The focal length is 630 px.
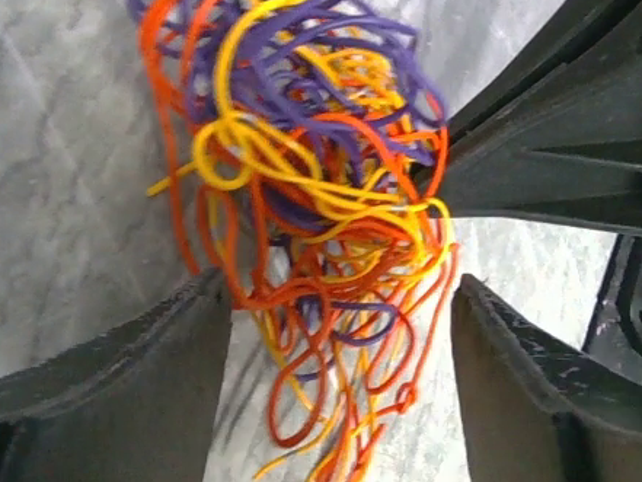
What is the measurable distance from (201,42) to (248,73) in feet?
0.059

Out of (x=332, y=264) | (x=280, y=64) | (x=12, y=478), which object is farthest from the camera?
(x=332, y=264)

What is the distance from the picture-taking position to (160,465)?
104 millimetres

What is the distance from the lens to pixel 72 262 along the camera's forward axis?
0.477 feet

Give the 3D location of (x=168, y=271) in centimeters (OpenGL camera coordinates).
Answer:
(-3.8, -0.7, -16.2)

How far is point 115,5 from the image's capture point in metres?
0.151

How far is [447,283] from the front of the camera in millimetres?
235

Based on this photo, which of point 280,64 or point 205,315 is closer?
point 205,315

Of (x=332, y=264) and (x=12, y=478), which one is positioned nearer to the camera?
(x=12, y=478)

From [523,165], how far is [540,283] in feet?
0.433

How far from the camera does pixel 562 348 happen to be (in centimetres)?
9.6

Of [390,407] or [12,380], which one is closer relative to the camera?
[12,380]

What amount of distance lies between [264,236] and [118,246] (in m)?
0.037

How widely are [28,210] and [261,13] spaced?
6.7cm

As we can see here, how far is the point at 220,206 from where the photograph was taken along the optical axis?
170 mm

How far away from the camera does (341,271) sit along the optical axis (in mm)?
178

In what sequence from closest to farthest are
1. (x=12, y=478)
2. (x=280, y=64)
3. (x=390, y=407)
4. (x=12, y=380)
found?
(x=12, y=478) < (x=12, y=380) < (x=280, y=64) < (x=390, y=407)

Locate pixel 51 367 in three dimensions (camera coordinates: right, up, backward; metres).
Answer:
(-0.037, -0.018, -0.091)

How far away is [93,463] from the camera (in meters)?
0.079

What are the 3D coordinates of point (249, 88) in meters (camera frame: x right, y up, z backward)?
(-0.016, 0.035, -0.145)

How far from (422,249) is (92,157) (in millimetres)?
87

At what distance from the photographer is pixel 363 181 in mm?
157
